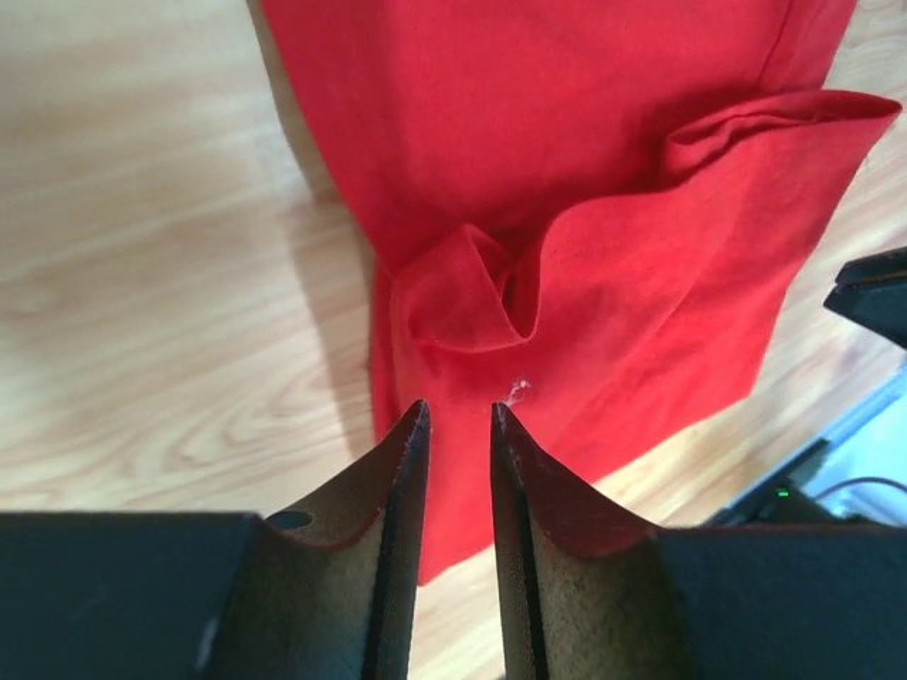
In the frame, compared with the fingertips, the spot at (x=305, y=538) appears lower.
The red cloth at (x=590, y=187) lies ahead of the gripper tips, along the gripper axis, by 10 cm.
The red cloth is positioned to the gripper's right.
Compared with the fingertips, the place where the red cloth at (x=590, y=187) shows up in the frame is higher.
